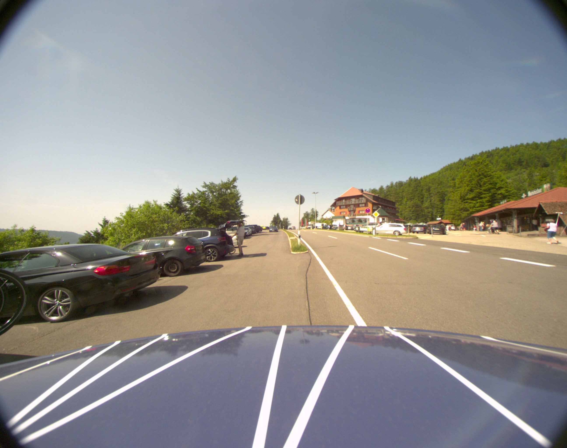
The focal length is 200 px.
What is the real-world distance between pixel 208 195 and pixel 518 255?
31.1m

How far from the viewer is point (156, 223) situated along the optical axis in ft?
76.9

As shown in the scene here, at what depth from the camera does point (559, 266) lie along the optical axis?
21.9 ft

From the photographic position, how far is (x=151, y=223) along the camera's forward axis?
24.5 m

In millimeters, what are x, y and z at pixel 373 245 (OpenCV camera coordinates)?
(5952, 1305, 13391)

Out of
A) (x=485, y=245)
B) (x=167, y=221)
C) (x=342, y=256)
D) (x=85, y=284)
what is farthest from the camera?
(x=167, y=221)

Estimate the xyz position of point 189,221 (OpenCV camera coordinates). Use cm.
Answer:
(-1311, -62, 2747)

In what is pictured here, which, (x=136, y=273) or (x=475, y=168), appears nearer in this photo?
(x=136, y=273)

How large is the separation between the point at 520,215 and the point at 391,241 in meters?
28.9

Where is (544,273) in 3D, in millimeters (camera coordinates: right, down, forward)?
(7547, 1366, 5779)

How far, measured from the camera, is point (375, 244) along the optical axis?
1413cm

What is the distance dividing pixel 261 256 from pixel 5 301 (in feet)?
30.5

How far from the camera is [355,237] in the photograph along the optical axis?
825 inches

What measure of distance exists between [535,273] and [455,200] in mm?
83076

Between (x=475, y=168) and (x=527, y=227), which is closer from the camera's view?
(x=527, y=227)

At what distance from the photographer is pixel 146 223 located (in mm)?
23199

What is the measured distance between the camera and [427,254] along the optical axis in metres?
9.46

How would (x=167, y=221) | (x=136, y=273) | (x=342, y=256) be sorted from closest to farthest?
(x=136, y=273) → (x=342, y=256) → (x=167, y=221)

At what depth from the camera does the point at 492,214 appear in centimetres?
3239

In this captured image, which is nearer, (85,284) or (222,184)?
(85,284)

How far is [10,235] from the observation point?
44.1 ft

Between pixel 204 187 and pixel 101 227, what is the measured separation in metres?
14.8

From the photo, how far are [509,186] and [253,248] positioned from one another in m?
77.3
